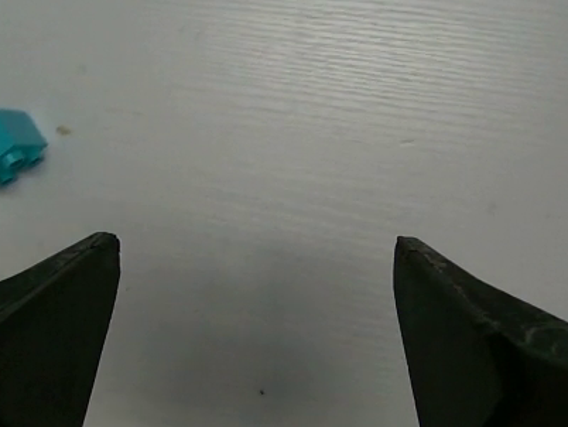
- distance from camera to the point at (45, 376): 104 mm.
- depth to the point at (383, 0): 243 mm.
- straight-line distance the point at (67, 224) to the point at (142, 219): 36 mm.
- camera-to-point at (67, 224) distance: 258 mm.
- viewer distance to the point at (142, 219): 257 mm.
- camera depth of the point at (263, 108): 250 mm.
